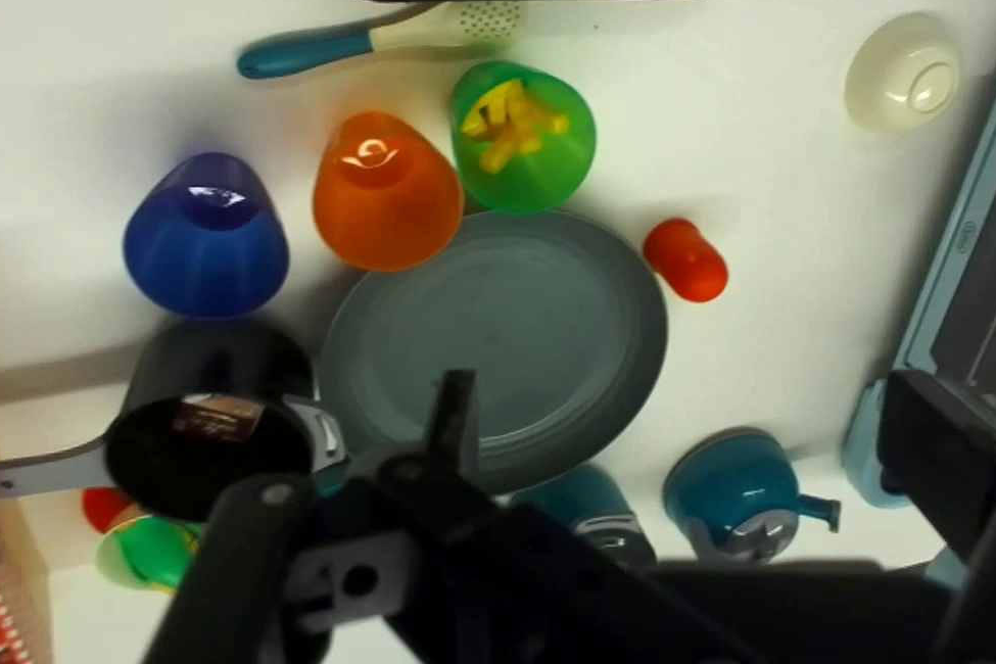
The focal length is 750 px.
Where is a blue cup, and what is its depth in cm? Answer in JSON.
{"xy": [206, 250], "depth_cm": 43.6}
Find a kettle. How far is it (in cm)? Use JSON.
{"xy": [738, 494], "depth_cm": 63.4}
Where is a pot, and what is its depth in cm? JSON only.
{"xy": [227, 358], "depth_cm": 43.7}
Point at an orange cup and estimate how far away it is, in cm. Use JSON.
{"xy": [387, 203], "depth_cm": 45.9}
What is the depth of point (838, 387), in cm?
69.3
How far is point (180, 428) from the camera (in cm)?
49.0
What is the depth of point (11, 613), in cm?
44.4
